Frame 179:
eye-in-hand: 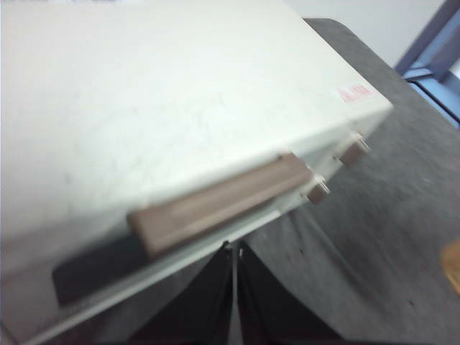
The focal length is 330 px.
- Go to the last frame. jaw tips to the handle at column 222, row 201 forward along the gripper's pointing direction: 6.8 cm
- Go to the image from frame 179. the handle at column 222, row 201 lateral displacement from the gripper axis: left: 0.8 cm
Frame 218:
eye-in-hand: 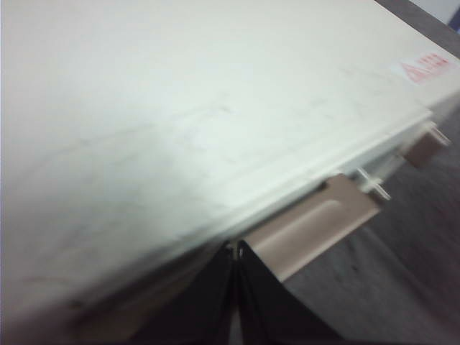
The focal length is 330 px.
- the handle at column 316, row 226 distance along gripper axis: 1.0 cm
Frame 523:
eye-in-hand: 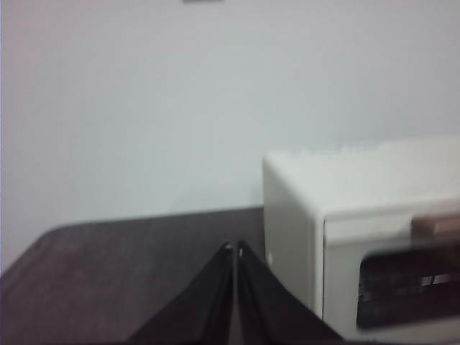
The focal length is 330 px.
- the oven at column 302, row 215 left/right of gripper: right
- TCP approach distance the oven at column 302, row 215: 14.8 cm
